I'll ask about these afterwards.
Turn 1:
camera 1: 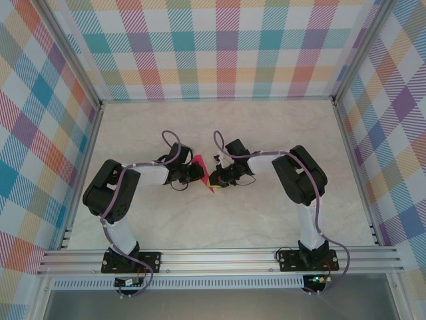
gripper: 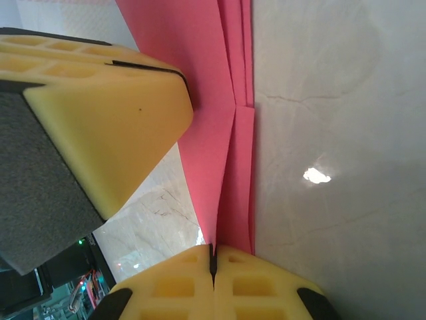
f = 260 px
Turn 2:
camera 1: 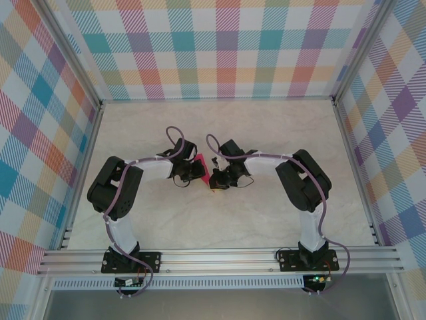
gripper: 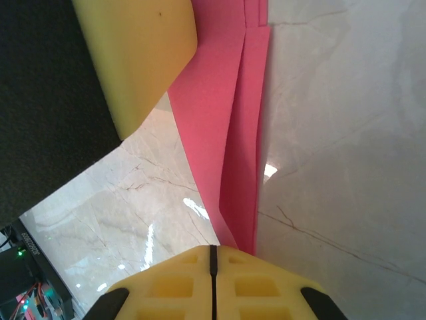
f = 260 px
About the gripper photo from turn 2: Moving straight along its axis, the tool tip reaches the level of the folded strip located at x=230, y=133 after 0.6 centimeters.
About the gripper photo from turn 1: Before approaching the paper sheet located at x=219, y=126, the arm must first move 0.1 centimeters right and 4.8 centimeters up.
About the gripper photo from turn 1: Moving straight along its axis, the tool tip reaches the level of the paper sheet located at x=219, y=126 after 0.5 centimeters.
